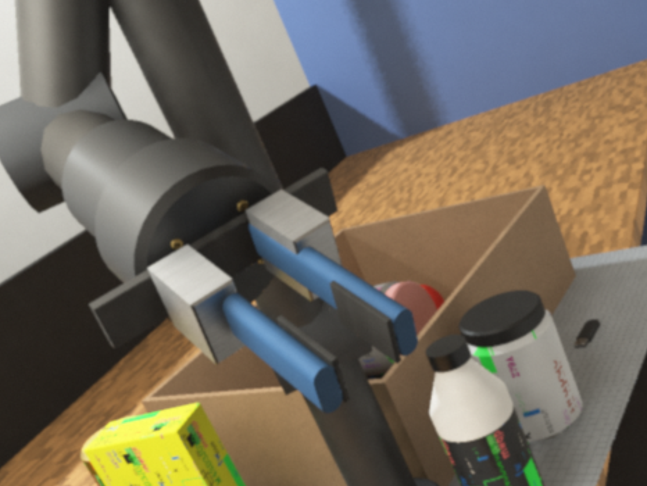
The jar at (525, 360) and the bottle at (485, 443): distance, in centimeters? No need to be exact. 12 cm
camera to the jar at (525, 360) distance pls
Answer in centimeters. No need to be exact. 66 cm
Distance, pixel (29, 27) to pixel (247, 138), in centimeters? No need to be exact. 13 cm
